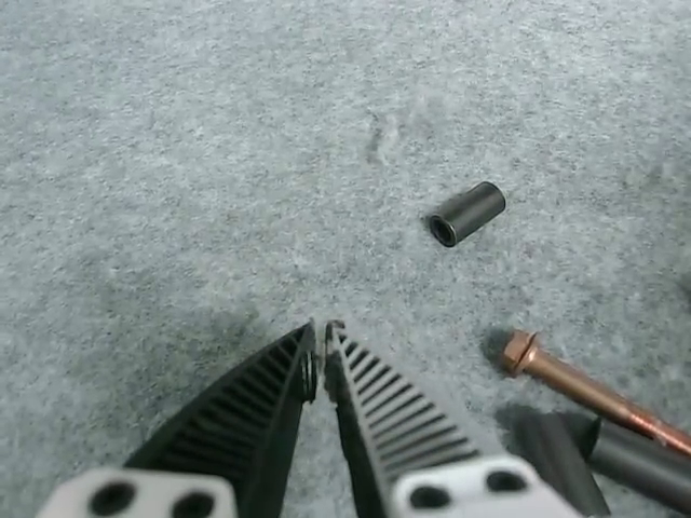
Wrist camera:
### Give an estimate of the overall length of the lone sleeve at column 465, row 213. Report lengths in millimeters.
38 mm

### Figure out whether the bolt at column 583, row 391 or the lone sleeve at column 465, row 213 is nearer the camera.
The bolt

### open gripper how much for the lone sleeve at column 465, row 213? Report lengths in millimeters.
20 mm

### If you stretched a string from the lone sleeve at column 465, row 213 straight to the bolt at column 583, row 391, how long would it be? Report lengths in millimeters.
91 mm

